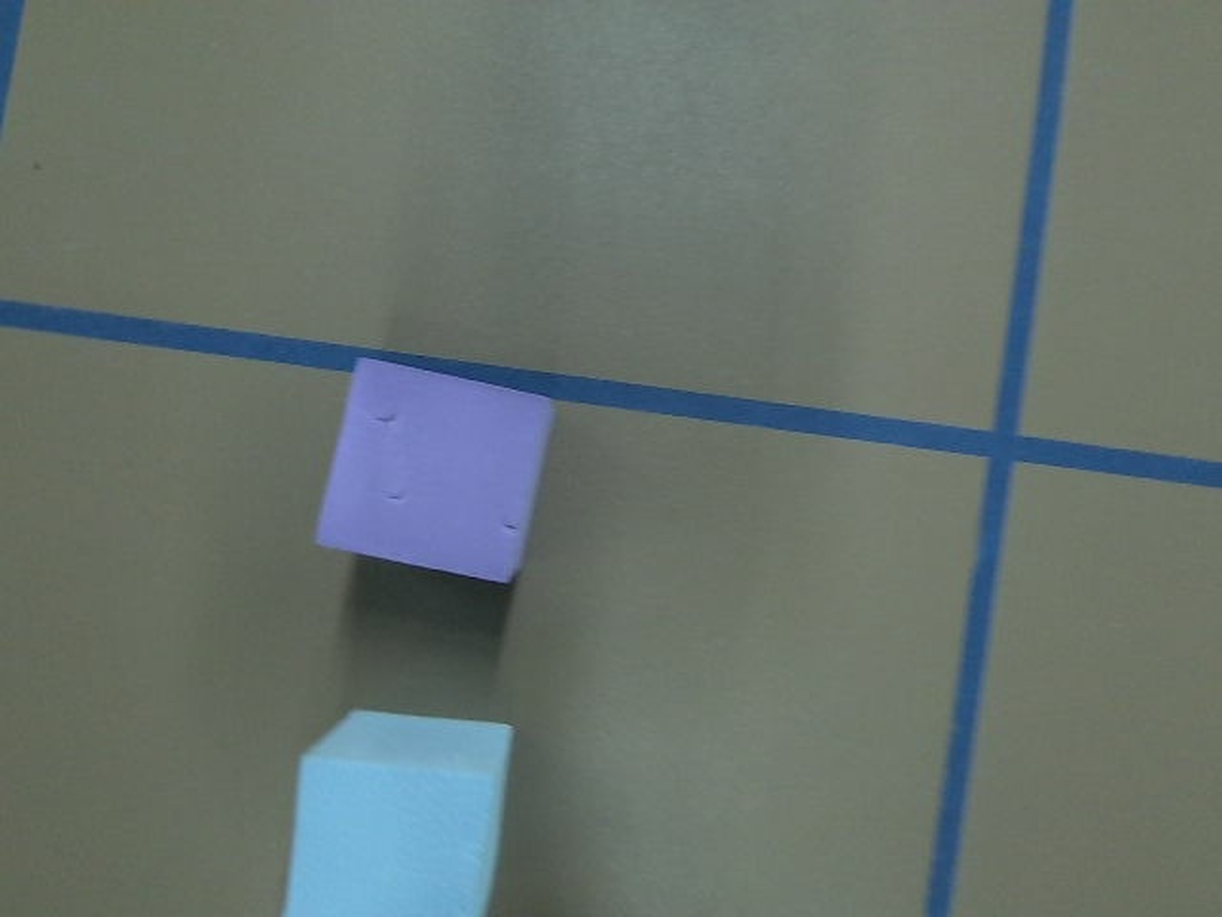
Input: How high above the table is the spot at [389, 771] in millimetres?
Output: 60 millimetres
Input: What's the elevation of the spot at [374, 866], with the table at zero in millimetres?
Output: 60 millimetres
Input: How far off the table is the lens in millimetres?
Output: 338 millimetres
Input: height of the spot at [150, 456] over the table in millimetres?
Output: 0 millimetres
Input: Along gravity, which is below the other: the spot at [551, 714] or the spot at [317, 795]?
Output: The spot at [551, 714]
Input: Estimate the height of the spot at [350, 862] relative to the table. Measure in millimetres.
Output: 60 millimetres
